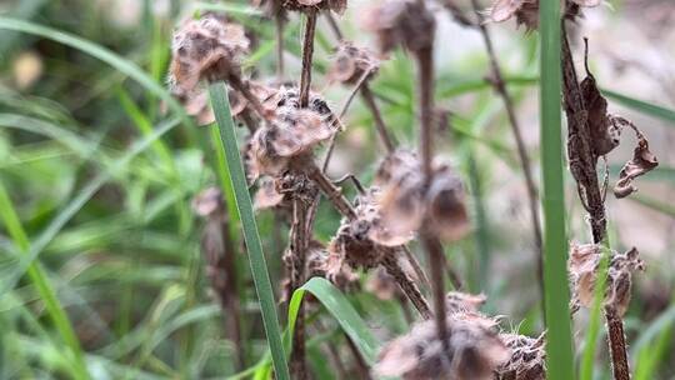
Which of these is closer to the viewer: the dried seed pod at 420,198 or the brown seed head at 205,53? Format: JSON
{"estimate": "dried seed pod"}
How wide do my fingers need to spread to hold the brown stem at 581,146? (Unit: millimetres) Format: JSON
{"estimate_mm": 4}
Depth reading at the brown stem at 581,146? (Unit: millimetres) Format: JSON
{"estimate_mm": 307}
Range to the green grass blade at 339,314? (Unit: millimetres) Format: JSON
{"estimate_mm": 316}
